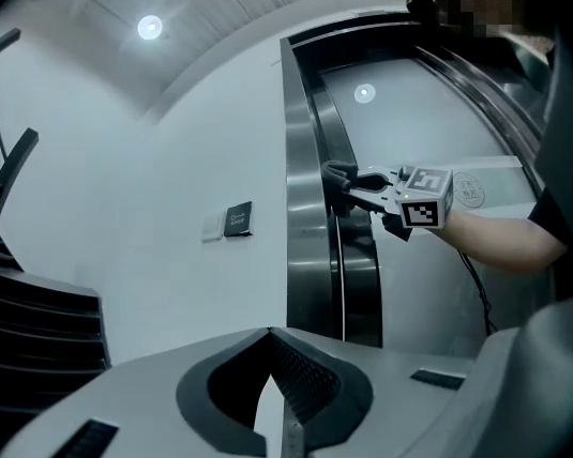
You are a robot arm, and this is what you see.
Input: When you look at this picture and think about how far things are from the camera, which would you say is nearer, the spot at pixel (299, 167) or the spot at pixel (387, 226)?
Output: the spot at pixel (387, 226)
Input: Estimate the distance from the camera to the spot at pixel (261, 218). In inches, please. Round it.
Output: 16 inches
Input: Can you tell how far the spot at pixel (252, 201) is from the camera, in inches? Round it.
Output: 17 inches
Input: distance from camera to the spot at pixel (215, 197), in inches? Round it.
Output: 20 inches
